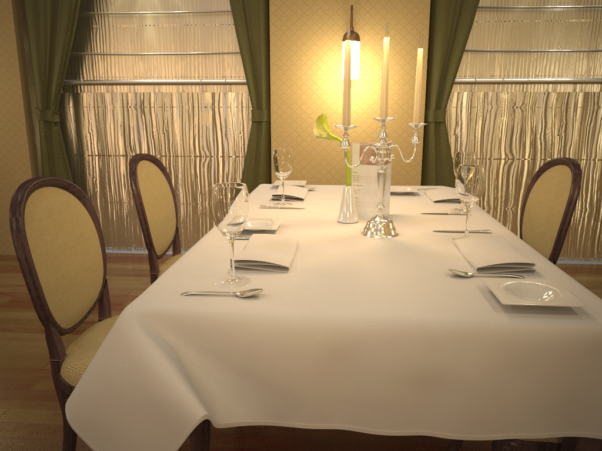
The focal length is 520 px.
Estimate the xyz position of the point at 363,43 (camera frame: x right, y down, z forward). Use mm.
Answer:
(428, -1248, 3565)

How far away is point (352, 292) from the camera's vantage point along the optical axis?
115cm

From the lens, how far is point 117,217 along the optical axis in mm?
4175

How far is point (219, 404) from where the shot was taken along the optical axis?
3.44 ft

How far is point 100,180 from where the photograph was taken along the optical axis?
4128 mm

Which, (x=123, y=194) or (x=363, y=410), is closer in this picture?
(x=363, y=410)

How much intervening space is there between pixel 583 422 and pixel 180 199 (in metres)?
3.46

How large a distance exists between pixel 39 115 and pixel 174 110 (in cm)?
98

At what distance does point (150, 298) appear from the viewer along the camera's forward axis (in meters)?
1.10

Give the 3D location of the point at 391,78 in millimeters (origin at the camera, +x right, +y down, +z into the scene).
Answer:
(627, -1013, 3601)

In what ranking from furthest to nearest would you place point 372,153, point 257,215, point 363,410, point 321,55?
point 321,55 → point 257,215 → point 372,153 → point 363,410

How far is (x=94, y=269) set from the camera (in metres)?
1.68

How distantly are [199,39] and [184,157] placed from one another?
0.88 meters

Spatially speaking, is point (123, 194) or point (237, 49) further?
point (123, 194)

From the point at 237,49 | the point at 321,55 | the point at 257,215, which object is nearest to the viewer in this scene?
the point at 257,215

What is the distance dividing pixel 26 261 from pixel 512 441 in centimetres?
126

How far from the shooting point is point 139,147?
13.3 ft

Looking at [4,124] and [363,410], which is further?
[4,124]

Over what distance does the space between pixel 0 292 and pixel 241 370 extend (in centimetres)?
287

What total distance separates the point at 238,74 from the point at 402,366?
3.28 meters

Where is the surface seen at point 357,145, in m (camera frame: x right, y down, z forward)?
(0.20, -0.28, 1.84)

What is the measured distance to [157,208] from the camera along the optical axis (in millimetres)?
2257

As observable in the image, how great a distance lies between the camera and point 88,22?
391cm
